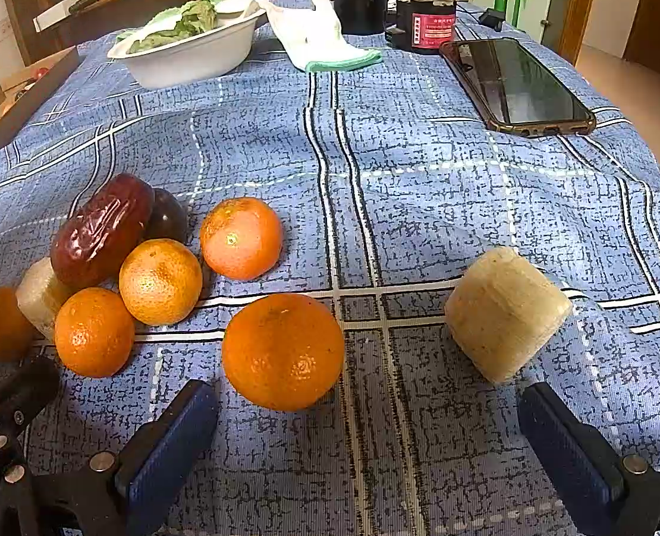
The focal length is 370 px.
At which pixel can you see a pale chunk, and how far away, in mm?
(504, 322), 93 mm

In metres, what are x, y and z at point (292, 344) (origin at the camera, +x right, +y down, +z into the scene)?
(-0.010, 0.020, 0.095)

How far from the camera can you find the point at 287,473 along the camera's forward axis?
0.323ft

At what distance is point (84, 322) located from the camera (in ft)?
0.351

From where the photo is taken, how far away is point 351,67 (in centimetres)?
25.8

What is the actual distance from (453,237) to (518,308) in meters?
0.058

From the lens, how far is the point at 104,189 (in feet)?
0.393

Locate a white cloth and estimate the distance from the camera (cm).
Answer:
(314, 33), 26.9 cm

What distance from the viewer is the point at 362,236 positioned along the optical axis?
15.2 cm

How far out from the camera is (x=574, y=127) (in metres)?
0.180

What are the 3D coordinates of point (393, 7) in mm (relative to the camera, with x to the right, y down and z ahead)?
(63, -293, 328)

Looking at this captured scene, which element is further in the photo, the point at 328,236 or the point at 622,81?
the point at 622,81

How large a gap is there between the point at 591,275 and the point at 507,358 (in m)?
0.078

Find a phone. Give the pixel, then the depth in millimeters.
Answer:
(514,86), 217 millimeters

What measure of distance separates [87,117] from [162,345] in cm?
25.6

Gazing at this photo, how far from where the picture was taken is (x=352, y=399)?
0.367 ft

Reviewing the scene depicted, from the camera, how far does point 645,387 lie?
77 mm

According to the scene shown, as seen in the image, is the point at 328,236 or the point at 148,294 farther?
the point at 328,236

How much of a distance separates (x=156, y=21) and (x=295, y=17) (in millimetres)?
295

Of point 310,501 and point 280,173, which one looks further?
point 280,173

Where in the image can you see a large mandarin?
(281, 350)
